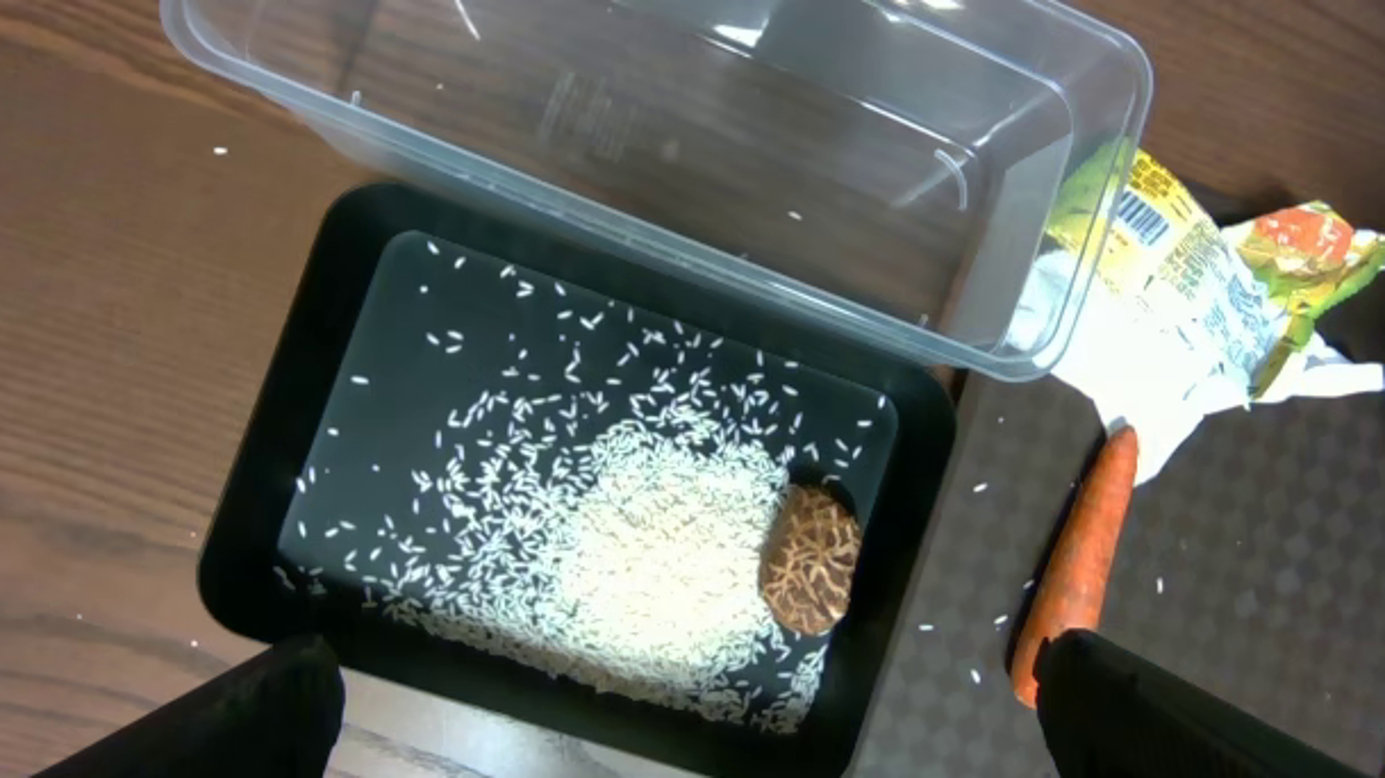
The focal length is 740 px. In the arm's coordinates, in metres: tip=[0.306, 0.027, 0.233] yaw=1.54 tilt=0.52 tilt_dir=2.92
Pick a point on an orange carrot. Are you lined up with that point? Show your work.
Orange carrot: pixel (1079, 569)
Spot straight below the gripper: (635, 511)
Gap right in the image ≈ 0.201 m
Gap up in the image ≈ -0.025 m
Image right, in the arm's axes = (cos(yaw), sin(yaw)) = (cos(1.54), sin(1.54)) = (0.031, 1.000)
Image up, in the arm's axes = (-sin(yaw), cos(yaw)) = (-1.000, 0.031)
Move = gap right × image right + gap up × image up = 0.201 × (0.031, 1.000) + (-0.025) × (-1.000, 0.031) = (0.031, 0.200) m
Target = tip + move = (0.306, 0.027) + (0.031, 0.200) = (0.337, 0.227) m
Distance to move = √(0.031² + 0.200²) = 0.202 m
Lined up (within 0.02 m)? 0.202 ≥ 0.02, so no
